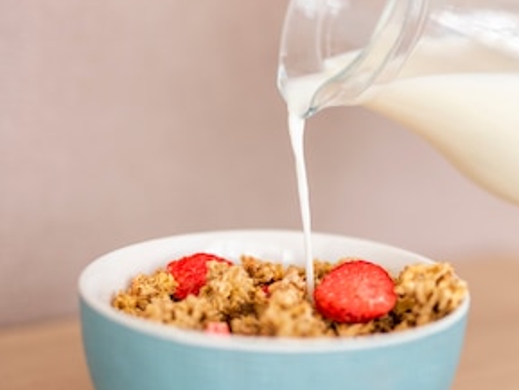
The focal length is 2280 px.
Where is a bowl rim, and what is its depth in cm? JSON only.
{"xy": [236, 340], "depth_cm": 74.1}
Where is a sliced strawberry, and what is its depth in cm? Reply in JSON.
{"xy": [354, 292], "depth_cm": 77.5}
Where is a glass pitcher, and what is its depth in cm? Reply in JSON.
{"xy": [512, 51], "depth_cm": 86.0}
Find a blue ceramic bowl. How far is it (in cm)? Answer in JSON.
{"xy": [263, 385], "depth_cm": 73.9}
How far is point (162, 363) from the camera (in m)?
0.744
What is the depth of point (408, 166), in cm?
114.8
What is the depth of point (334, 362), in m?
0.742
